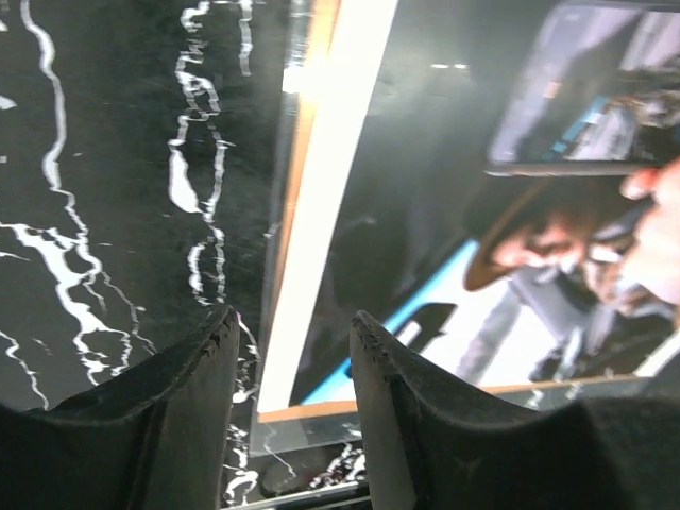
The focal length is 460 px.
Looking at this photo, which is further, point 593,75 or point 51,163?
point 593,75

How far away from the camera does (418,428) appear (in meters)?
0.07

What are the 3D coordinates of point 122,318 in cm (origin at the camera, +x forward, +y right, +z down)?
(20.0, -9.8, 2.9)

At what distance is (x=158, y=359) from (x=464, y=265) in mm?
171

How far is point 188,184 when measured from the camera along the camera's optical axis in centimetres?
16.9

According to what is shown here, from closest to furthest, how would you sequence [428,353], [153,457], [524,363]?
[153,457], [428,353], [524,363]

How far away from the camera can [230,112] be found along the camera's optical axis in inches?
6.15

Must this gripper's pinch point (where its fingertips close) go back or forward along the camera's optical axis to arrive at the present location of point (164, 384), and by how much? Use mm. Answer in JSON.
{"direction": "back", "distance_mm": 68}

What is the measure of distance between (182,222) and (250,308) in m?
0.06

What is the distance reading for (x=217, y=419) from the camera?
113 millimetres

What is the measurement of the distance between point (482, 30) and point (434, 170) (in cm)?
5.4

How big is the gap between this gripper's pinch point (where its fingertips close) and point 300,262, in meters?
0.06

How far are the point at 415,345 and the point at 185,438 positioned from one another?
200 millimetres

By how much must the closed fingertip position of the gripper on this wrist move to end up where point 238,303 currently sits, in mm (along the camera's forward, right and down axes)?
(65, -32, 4)

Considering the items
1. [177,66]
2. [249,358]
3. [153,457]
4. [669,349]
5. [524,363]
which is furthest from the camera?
[669,349]

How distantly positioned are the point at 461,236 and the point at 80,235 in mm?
165

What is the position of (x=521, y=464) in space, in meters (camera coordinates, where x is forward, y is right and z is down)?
(0.044, 0.017, 0.020)

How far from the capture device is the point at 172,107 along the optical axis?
15.0cm

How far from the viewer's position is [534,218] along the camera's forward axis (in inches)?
8.87

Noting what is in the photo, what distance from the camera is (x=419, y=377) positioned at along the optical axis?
3.49 inches

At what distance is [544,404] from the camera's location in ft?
1.17

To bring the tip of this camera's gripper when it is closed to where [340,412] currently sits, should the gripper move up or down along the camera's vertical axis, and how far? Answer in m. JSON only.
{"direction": "down", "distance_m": 0.082}

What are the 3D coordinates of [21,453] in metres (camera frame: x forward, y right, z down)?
(0.037, -0.028, 0.017)

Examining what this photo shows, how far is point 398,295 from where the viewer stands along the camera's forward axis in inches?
9.21

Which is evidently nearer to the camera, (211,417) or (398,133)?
(211,417)

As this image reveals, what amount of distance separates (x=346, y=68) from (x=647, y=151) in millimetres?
150
